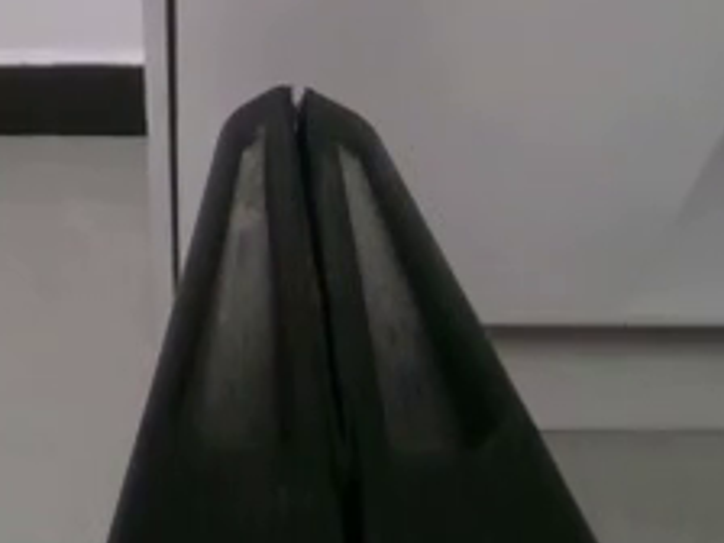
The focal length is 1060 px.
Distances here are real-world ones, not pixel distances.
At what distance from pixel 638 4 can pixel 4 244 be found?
17.70 inches

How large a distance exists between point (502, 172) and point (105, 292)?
31.6 centimetres

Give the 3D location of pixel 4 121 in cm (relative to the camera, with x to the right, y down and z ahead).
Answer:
(-25.1, -10.5, 70.4)

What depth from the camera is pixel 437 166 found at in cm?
44.1

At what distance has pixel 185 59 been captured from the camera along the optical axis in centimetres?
37.3

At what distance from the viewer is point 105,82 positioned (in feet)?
2.257

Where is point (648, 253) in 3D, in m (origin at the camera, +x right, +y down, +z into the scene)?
(0.131, -0.010, 0.514)

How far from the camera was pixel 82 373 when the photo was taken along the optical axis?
0.637m

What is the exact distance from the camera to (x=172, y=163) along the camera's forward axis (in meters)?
0.421

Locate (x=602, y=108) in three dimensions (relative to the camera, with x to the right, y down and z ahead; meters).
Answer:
(0.093, -0.065, 0.424)

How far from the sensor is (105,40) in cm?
67.0

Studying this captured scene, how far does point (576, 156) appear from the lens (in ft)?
1.465

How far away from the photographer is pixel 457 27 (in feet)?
1.244

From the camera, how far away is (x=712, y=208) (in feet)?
1.996
